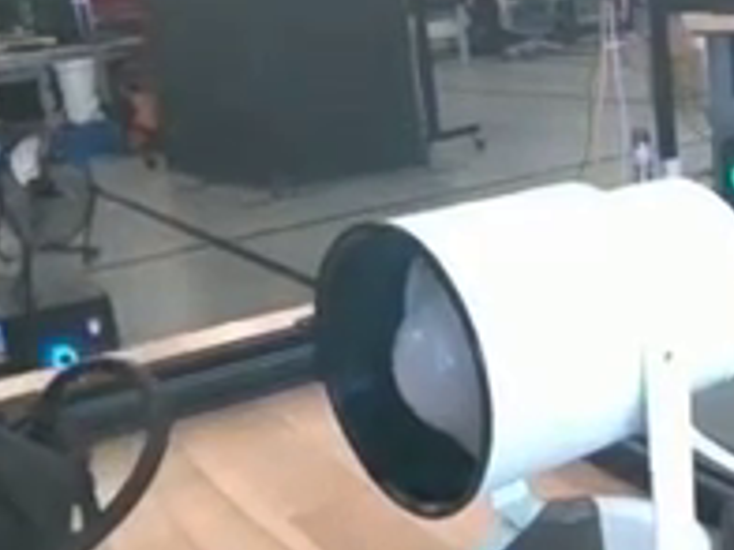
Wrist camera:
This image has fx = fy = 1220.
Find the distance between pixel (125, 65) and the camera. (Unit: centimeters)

514.1

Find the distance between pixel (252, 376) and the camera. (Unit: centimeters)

79.4

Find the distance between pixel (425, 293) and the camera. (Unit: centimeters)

45.4

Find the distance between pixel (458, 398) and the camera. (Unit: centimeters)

45.0

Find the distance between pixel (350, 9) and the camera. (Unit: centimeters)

498.1

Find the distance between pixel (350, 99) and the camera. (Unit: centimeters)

499.9

